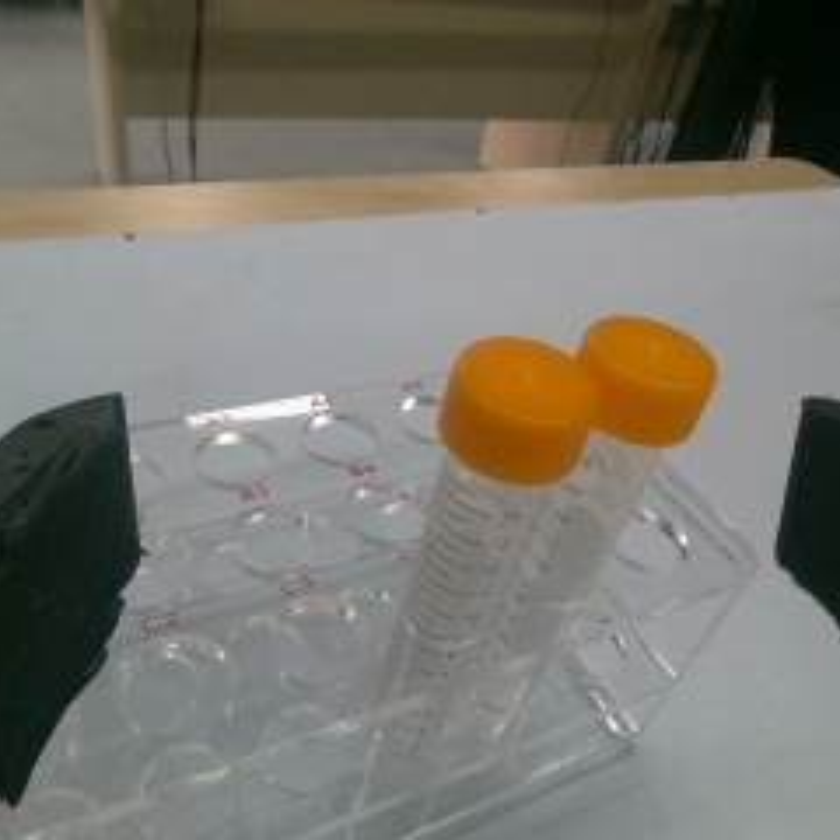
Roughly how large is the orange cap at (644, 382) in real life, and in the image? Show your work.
True span ≈ 1.9 cm
Edge pixels: (581, 351), (700, 410)
Span in the image = √((700 - 581)² + (410 - 351)²) = 133 px
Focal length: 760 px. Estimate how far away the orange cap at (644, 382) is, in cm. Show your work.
Distance from the camera = focal length × true span / span in the image = 760 × 1.9 / 133 = 10.9 cm
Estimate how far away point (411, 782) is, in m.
0.165
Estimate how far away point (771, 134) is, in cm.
143.8
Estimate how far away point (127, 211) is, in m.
0.431
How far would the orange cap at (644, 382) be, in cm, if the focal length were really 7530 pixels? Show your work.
Distance from the camera = focal length × true span / span in the image = 7530 × 1.9 / 133 = 107.6 cm
